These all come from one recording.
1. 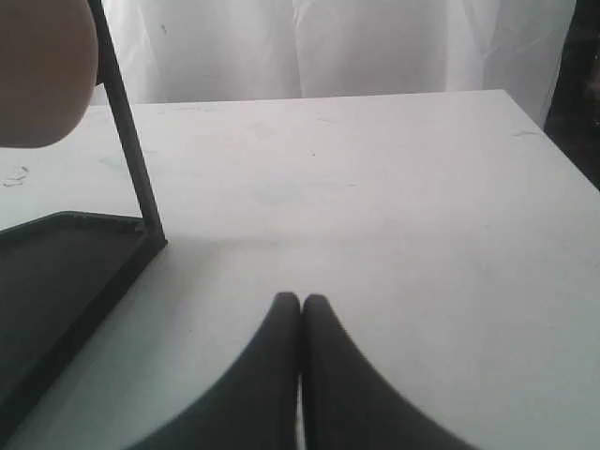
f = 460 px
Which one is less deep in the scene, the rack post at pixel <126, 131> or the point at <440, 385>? point at <440, 385>
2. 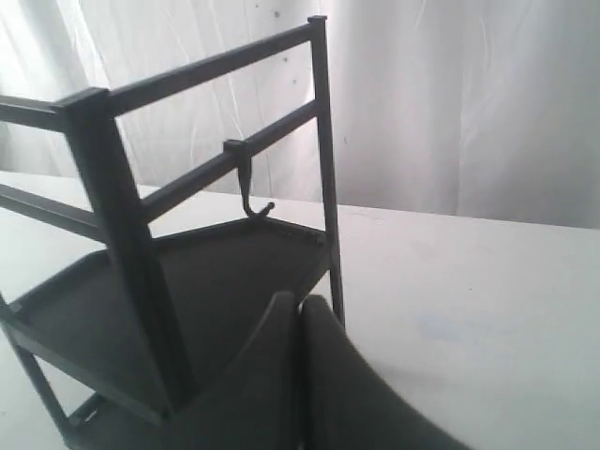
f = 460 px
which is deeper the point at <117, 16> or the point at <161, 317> point at <117, 16>
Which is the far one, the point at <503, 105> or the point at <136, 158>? point at <136, 158>
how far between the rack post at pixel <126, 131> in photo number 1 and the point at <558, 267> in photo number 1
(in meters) 0.352
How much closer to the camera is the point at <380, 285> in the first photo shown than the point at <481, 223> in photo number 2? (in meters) 0.404
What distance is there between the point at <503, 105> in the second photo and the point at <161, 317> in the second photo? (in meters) 0.679
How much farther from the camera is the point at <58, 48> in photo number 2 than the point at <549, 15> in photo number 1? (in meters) 0.359
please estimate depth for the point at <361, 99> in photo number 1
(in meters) 0.703
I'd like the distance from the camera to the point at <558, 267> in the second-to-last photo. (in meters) 0.365
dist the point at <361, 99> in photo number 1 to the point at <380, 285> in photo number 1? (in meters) 0.409
